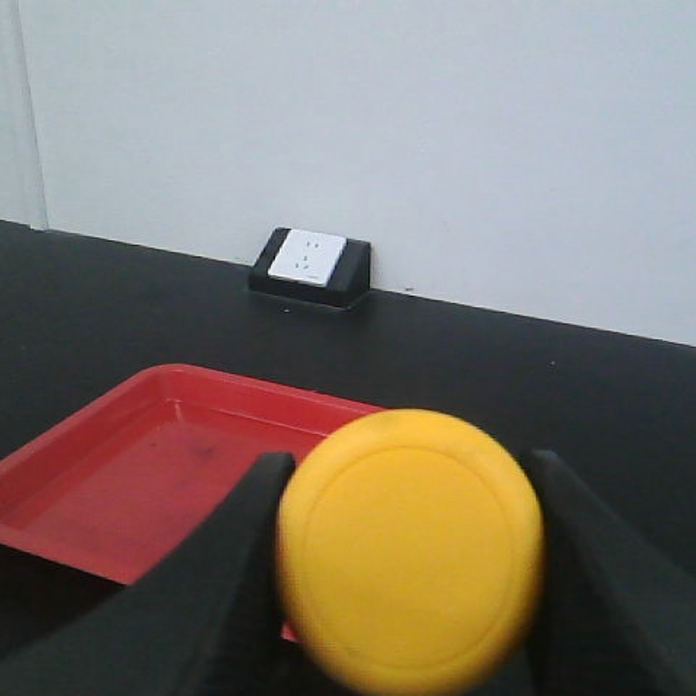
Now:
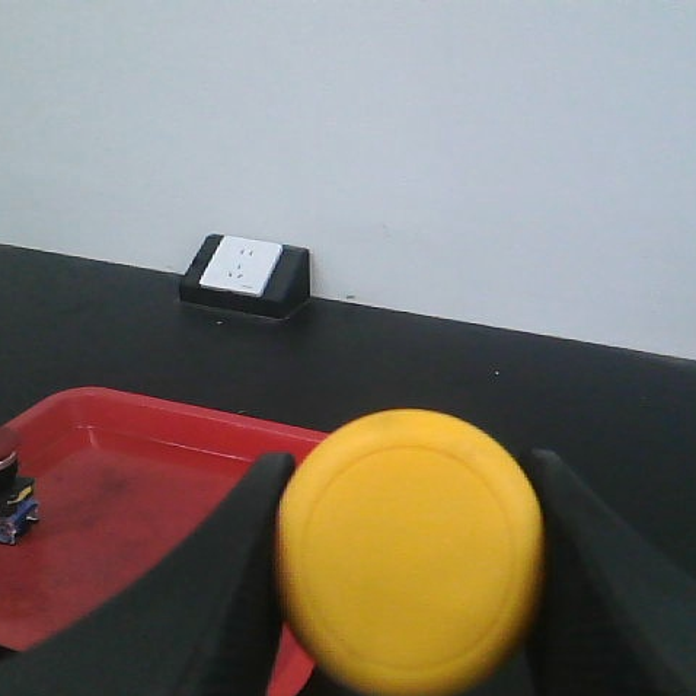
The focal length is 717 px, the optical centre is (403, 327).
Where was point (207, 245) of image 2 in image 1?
[275, 238]
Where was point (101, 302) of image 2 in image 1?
[176, 289]
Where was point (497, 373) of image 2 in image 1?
[553, 363]
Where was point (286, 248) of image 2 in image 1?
[349, 241]
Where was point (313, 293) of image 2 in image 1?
[374, 284]
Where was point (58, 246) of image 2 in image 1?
[134, 238]
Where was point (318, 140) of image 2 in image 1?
[383, 138]
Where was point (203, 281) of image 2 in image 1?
[271, 272]
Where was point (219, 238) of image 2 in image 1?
[286, 231]
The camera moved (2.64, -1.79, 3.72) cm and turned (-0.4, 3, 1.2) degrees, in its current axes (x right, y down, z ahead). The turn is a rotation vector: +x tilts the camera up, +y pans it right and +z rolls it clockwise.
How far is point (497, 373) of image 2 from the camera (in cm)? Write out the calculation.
Match in image 1: (553, 363)
Lens distortion: small
With the camera's turn undone = (553, 363) rotated by (0.4, -3, -1.2) degrees = (515, 355)
Parallax in x = 515 - 497 = 18 px
Pixels from centre = 515 - 403 = 112 px
Depth = (focal length × move right - pixels from centre × move ahead) / parallax = (717 × 2.64 - 112 × 3.72) / 18 = (1892.88 - 416.64) / 18 = 1476.24 / 18 = 82.0 cm
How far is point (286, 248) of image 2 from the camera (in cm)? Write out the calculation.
Match in image 1: (349, 241)
Lens distortion: small
With the camera's turn undone = (349, 241) rotated by (0.4, -3, -1.2) degrees = (309, 237)
Parallax in x = 309 - 286 = 23 px
Pixels from centre = 309 - 403 = -94 px
Depth = (focal length × move right - pixels from centre × move ahead) / parallax = (717 × 2.64 - (-94) × 3.72) / 23 = (1892.88 - (-349.68)) / 23 = 2242.56 / 23 = 97.5 cm
